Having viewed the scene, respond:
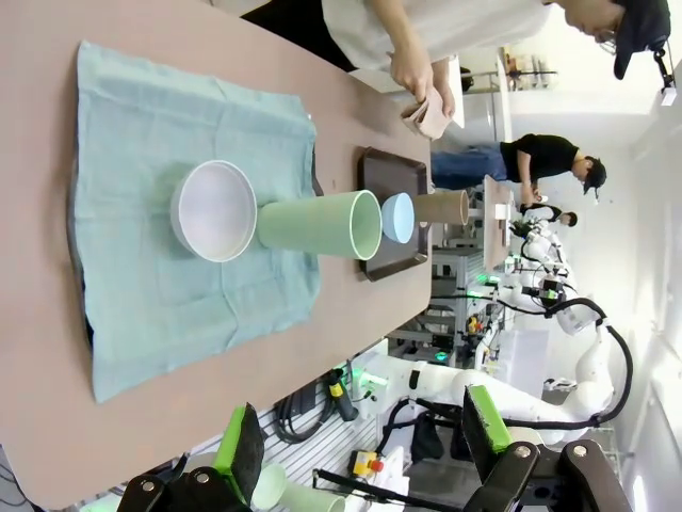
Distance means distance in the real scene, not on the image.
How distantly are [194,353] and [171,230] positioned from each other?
0.166 m

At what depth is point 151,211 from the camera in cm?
41.7

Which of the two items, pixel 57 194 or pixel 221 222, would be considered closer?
pixel 57 194

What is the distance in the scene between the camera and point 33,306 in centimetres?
29.4

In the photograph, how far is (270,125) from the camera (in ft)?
1.936

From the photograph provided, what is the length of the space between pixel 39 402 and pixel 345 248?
0.413m

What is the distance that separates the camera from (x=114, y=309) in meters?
0.373

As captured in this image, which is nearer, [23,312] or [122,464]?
[23,312]

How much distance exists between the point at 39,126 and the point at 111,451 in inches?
14.79

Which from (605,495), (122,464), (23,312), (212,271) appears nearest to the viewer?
(605,495)

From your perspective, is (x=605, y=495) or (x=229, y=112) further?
(x=229, y=112)

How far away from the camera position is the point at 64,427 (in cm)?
32.1

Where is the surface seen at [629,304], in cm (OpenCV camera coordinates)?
(350.7, 48.3, 366.3)

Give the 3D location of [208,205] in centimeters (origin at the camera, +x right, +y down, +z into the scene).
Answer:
(-16.5, -7.6, 48.2)

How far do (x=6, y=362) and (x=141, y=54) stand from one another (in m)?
0.368

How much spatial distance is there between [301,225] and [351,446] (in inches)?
37.95

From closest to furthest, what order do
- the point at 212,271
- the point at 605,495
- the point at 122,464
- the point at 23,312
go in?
the point at 605,495, the point at 23,312, the point at 122,464, the point at 212,271

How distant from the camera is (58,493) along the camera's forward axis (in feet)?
0.980

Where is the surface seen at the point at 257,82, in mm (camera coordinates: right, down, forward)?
(-129, -300, 585)

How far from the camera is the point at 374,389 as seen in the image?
3.759ft

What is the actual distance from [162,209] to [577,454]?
45.8 centimetres

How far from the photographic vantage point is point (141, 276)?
40.7cm

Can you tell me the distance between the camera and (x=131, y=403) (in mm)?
413
